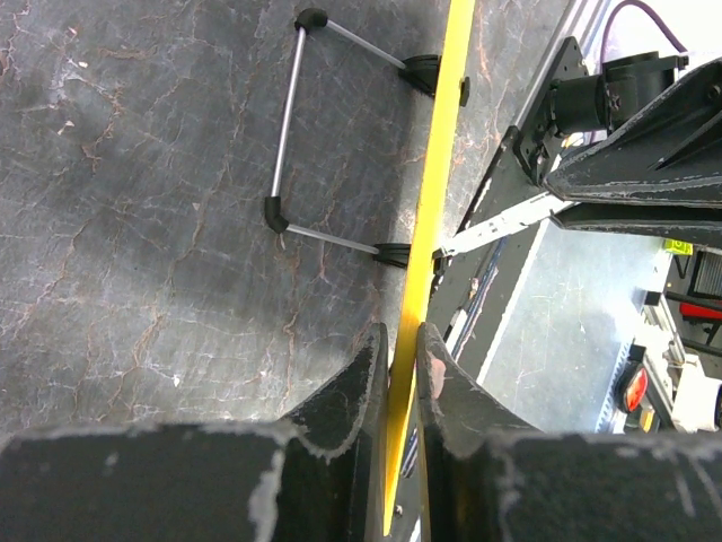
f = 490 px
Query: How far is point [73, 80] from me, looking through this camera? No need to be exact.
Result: 26 cm
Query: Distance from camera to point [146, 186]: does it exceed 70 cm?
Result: no
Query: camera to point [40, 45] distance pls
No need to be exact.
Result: 25 cm
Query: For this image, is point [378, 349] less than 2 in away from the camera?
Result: no
